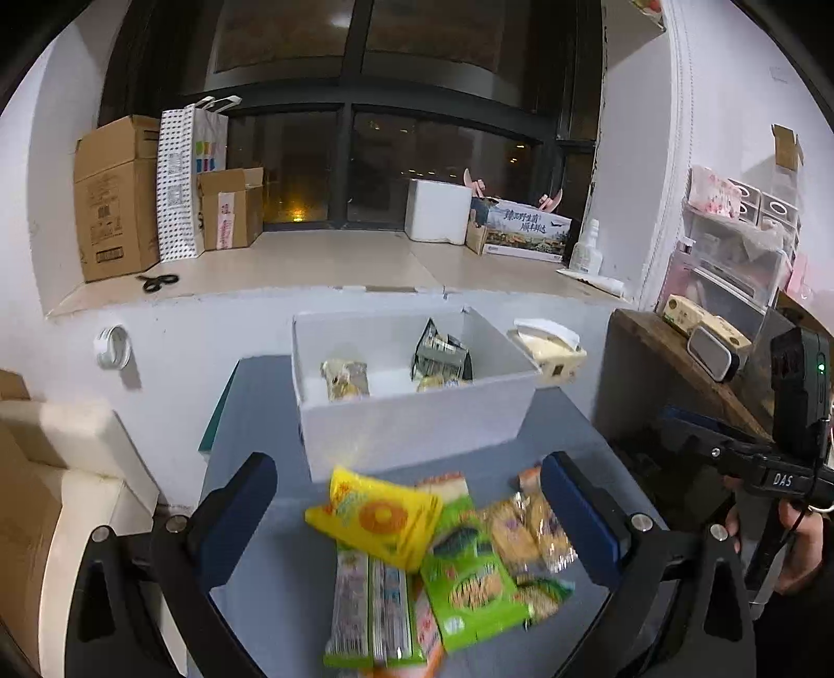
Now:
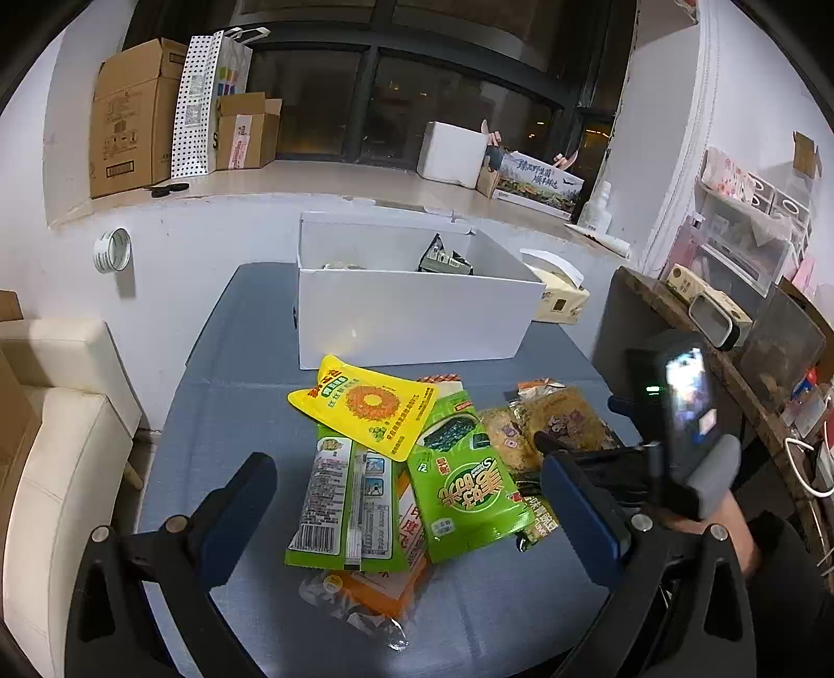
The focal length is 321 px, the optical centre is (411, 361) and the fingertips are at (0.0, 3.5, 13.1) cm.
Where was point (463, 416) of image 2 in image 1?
[467, 526]
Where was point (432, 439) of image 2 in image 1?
[441, 549]
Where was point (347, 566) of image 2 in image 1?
[376, 665]
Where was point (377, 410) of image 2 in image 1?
[388, 525]
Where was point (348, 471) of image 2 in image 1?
[368, 583]
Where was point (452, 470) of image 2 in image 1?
[460, 575]
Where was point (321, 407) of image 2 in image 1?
[337, 526]
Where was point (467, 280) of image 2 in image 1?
[462, 390]
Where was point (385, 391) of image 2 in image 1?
[394, 504]
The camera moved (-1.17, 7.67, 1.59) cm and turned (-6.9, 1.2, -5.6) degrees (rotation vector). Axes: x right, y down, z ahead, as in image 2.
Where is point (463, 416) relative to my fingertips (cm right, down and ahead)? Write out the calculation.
In image 1: (467, 526)
Lens distortion: too large to triangulate
Depth by eye ≈ 27.1 cm
Right of the camera ≈ 4.5 cm
Down from the camera ≈ 4.8 cm
From the fingertips = (right, down, depth) − fingertips = (4.5, 4.8, 27.1) − (0.0, 3.5, 13.1) = (4.5, 1.3, 14.0) cm
Between the fingers? no
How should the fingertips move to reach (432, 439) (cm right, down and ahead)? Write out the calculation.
In image 1: (441, 549)
Lens distortion: too large to triangulate
Depth by eye ≈ 26.3 cm
Right of the camera ≈ 1.8 cm
Down from the camera ≈ 6.6 cm
From the fingertips = (right, down, depth) − fingertips = (1.8, 6.6, 26.3) − (0.0, 3.5, 13.1) = (1.8, 3.1, 13.2) cm
Between the fingers? no
